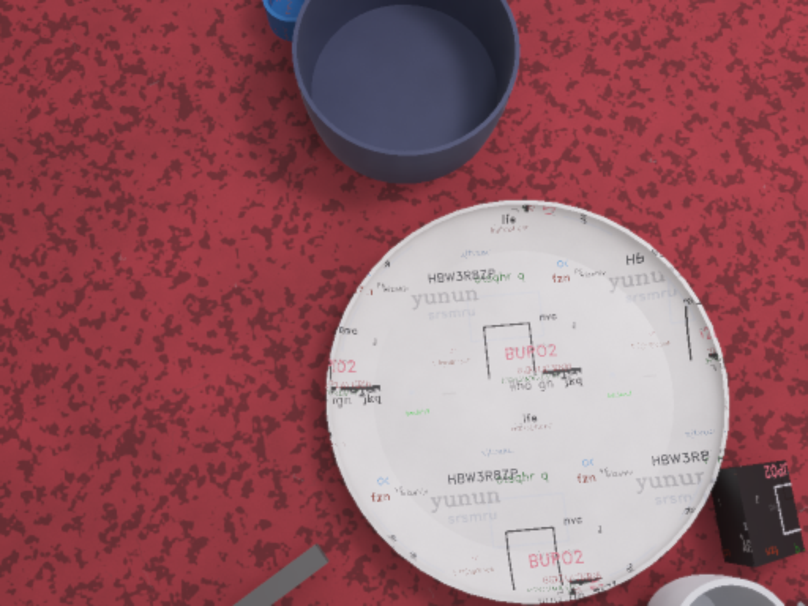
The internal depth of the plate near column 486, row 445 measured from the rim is 15 mm.
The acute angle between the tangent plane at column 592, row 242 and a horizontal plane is 26°.
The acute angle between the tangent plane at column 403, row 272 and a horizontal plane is 26°.
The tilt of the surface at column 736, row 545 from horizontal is 90°.
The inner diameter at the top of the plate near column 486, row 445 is 193 mm.
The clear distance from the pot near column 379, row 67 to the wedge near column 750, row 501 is 197 mm.
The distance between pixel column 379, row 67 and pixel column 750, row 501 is 289 mm.
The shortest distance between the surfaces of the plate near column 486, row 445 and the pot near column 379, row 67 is 23 mm.
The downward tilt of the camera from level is 78°.
